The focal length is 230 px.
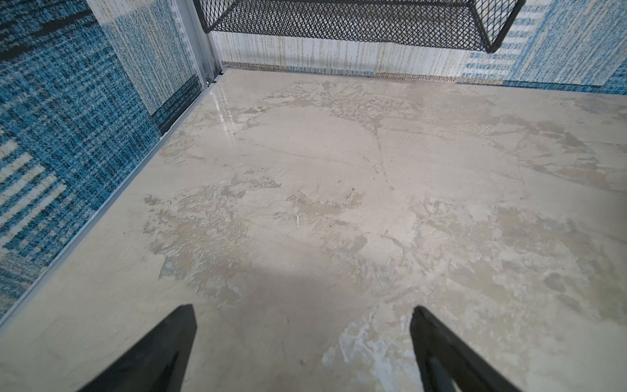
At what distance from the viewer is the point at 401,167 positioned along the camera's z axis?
247 millimetres

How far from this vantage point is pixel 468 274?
0.180m

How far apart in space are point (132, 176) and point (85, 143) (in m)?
0.064

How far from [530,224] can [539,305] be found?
69mm

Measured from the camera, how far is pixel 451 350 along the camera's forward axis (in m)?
0.073

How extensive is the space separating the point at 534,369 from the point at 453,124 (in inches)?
9.34

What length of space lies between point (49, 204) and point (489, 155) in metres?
0.472

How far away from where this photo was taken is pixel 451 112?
12.13 inches

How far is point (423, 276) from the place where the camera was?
0.179 metres

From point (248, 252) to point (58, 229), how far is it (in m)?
0.226

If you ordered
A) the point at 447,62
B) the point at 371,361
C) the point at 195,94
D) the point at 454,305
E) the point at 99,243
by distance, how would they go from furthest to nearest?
the point at 195,94
the point at 447,62
the point at 99,243
the point at 454,305
the point at 371,361

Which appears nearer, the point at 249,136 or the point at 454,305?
the point at 454,305

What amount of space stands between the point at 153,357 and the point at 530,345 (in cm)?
21.1

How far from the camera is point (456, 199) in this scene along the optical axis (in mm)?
223

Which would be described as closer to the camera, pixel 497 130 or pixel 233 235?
pixel 233 235

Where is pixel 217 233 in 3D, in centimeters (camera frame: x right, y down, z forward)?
(-8.6, 3.1, 19.9)

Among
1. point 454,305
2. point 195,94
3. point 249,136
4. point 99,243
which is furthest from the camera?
point 195,94

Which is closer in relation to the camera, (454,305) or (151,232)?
(454,305)

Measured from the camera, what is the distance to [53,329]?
15.1 cm

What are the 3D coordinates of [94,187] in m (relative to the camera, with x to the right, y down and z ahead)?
(-0.268, -0.010, 0.260)

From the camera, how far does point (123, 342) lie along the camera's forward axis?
14.9cm

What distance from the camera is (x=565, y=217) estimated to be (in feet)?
0.693

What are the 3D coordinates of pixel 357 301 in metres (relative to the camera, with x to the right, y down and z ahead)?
(0.031, 0.071, 0.167)
